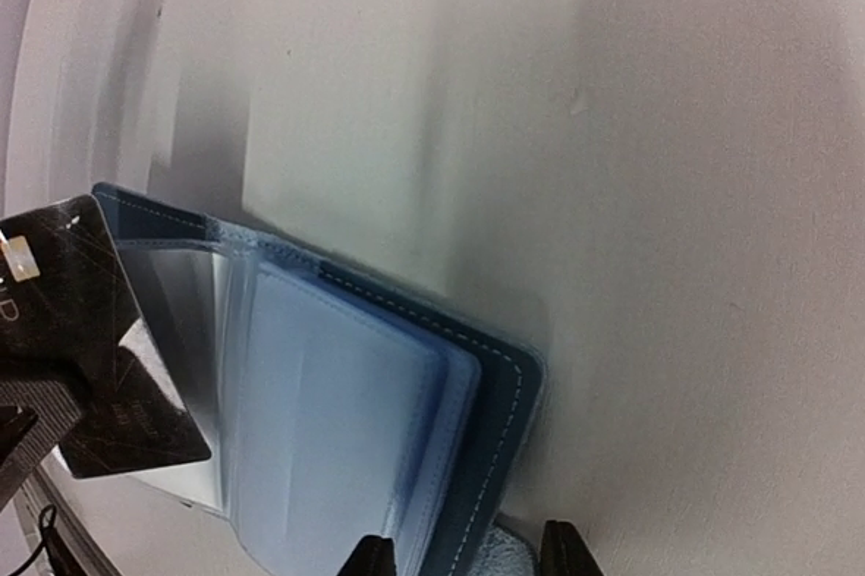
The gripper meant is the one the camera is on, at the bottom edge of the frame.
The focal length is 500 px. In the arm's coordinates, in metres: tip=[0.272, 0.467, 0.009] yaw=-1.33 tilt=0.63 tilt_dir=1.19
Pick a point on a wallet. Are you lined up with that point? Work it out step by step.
Wallet: pixel (356, 409)
Spot straight below the gripper: (467, 545)
Offset right in the picture ≈ -0.025 m
Offset up in the picture ≈ 0.028 m
Picture right, in the arm's axes = (cos(yaw), sin(yaw)) = (cos(-1.33), sin(-1.33)) = (0.238, -0.971)
Picture up, in the arm's axes = (-sin(yaw), cos(yaw)) = (0.971, 0.238)
Move = offset right × picture right + offset up × picture up = -0.025 × (0.238, -0.971) + 0.028 × (0.971, 0.238) = (0.021, 0.031) m
Goal = tip + move = (0.272, 0.467) + (0.021, 0.031) = (0.293, 0.498) m
Distance to move = √(0.021² + 0.031²) = 0.037 m
Lined up (within 0.02 m)? 0.037 ≥ 0.02, so no
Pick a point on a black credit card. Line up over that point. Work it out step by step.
Black credit card: pixel (69, 312)
Spot straight below the gripper: (467, 545)
Offset right in the picture ≈ -0.094 m
Offset up in the picture ≈ 0.049 m
Picture right, in the arm's axes = (cos(yaw), sin(yaw)) = (cos(-1.33), sin(-1.33)) = (0.238, -0.971)
Picture up, in the arm's axes = (-sin(yaw), cos(yaw)) = (0.971, 0.238)
Move = offset right × picture right + offset up × picture up = -0.094 × (0.238, -0.971) + 0.049 × (0.971, 0.238) = (0.025, 0.103) m
Goal = tip + move = (0.272, 0.467) + (0.025, 0.103) = (0.297, 0.570) m
Distance to move = √(0.025² + 0.103²) = 0.106 m
Already lined up (within 0.02 m)? 0.106 ≥ 0.02, so no
